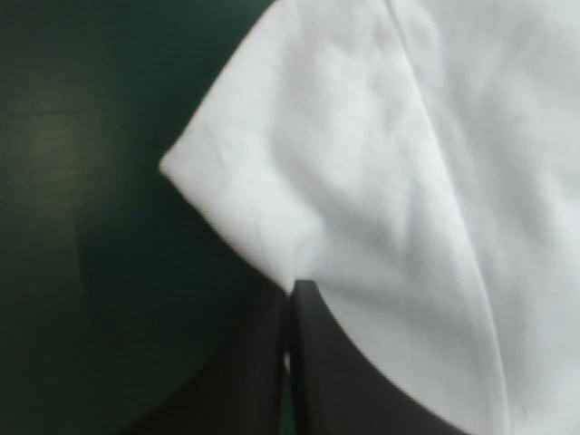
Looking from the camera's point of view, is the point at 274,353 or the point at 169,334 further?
the point at 169,334

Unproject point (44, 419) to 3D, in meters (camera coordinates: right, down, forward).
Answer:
(-0.071, 0.066, 0.134)

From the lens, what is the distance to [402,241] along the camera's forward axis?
12.5cm

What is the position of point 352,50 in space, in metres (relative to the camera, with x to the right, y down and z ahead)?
(0.017, -0.038, 0.119)

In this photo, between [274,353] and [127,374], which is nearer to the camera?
[274,353]

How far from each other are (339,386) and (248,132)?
69 mm

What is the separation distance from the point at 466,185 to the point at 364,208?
0.030 metres

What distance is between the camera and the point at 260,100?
0.117 m

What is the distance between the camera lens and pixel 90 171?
11.3 centimetres

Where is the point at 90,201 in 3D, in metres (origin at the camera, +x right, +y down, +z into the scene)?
(-0.050, 0.002, 0.115)

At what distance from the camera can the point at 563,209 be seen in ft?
0.415

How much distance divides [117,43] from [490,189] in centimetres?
10.5

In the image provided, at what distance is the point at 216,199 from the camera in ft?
0.386

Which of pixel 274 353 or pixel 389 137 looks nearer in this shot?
pixel 274 353

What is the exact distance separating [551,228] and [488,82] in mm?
45

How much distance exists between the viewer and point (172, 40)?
104 millimetres

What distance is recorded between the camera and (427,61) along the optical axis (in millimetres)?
122

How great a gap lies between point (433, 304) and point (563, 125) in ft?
0.204

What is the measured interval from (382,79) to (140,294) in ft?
0.290

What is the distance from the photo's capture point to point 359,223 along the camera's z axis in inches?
4.90

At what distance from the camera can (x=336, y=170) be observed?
0.399 ft
